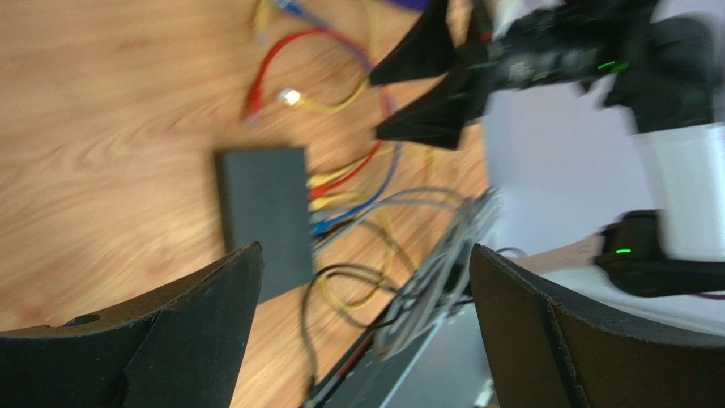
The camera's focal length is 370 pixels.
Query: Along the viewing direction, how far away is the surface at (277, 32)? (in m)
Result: 0.397 metres.
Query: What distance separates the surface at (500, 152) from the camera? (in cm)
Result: 91.1 centimetres.
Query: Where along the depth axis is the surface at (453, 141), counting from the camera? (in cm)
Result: 33.3 centimetres.
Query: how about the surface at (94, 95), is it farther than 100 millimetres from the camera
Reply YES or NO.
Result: YES.
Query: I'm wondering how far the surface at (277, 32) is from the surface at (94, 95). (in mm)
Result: 194 millimetres.
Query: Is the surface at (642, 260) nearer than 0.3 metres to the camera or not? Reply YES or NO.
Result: NO.
